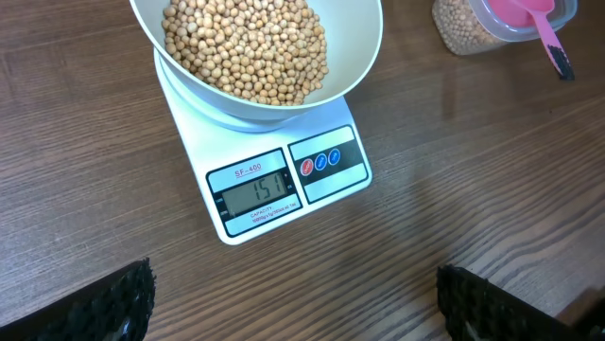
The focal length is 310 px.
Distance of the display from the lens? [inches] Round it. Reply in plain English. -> The camera is 10 inches from the display.
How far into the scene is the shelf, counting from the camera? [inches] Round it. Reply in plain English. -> I can't find the shelf in this picture.
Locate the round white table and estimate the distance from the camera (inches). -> This image doesn't seem to have a round white table in it.
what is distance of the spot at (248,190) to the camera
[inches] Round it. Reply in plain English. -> 10 inches from the camera.
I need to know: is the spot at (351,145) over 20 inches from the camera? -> no
